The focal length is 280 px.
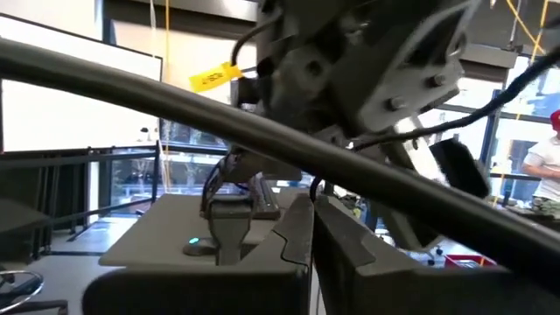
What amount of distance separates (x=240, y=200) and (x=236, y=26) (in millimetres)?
2962

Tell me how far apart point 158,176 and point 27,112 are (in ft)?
4.088

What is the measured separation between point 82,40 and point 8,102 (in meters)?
0.685

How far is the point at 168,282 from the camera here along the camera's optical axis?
34 mm

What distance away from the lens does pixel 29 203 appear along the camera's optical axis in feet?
6.749

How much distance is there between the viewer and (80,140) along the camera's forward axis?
7.551 ft

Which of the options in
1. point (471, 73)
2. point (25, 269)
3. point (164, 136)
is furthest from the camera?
point (471, 73)

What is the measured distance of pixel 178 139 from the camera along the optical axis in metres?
3.152

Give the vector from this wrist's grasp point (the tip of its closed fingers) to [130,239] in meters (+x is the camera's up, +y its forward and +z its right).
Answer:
(-0.225, 0.729, -0.473)

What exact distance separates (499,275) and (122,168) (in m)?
3.355

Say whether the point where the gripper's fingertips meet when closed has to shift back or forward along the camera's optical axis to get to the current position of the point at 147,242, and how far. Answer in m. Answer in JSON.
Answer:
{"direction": "forward", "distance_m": 0.717}

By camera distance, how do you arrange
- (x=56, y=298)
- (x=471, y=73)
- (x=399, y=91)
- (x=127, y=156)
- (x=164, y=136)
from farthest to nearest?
(x=471, y=73) > (x=164, y=136) > (x=127, y=156) > (x=56, y=298) > (x=399, y=91)

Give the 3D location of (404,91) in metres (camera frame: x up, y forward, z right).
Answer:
(0.029, 0.124, 0.053)

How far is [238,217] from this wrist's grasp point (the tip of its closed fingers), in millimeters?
405

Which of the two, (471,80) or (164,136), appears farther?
(471,80)

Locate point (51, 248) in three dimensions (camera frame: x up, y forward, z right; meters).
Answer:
(-0.759, 2.350, -1.975)

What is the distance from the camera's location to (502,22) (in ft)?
10.740

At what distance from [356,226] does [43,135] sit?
8.822 feet

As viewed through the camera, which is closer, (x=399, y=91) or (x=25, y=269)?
(x=399, y=91)

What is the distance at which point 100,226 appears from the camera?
2.845 metres

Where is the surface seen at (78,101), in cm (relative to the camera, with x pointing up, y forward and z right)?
(45.5, 222.9, -165.5)

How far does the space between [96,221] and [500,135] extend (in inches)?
190.89

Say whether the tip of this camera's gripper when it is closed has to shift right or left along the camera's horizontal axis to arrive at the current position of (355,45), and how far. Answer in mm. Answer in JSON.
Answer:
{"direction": "right", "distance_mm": 20}

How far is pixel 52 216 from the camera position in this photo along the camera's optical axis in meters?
2.223

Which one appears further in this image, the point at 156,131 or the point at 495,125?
the point at 495,125

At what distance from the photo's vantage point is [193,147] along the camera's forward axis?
3189mm

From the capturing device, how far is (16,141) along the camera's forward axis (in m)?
1.924
